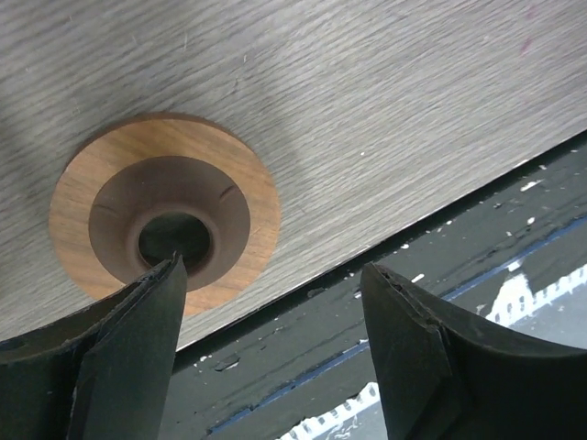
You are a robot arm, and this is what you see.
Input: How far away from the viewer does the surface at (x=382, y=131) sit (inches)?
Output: 8.0 inches
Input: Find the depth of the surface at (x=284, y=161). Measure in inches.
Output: 7.6 inches
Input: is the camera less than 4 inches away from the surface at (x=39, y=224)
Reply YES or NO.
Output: NO
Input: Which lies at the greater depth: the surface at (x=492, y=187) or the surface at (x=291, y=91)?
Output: the surface at (x=492, y=187)
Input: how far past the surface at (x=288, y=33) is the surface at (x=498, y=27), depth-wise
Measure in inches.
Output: 1.2 inches
